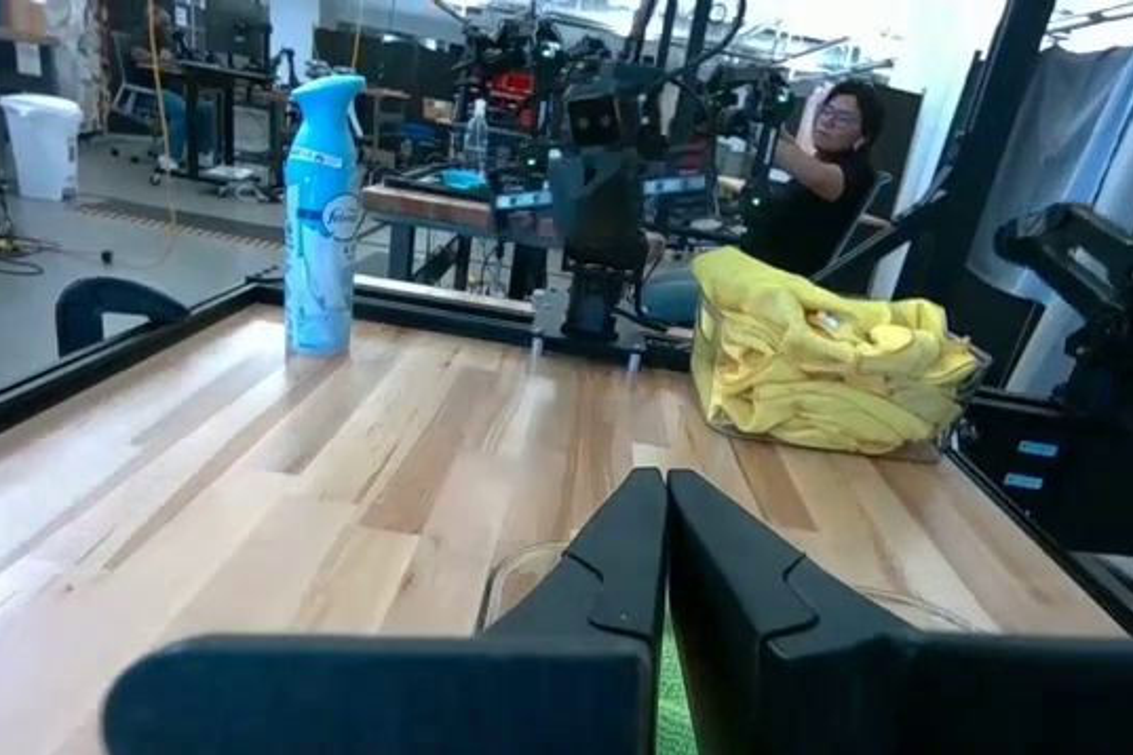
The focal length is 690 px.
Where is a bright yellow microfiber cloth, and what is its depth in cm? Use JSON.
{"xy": [830, 370], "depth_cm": 60.3}
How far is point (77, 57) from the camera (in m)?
3.923
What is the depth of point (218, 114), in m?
4.420
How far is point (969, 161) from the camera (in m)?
0.697
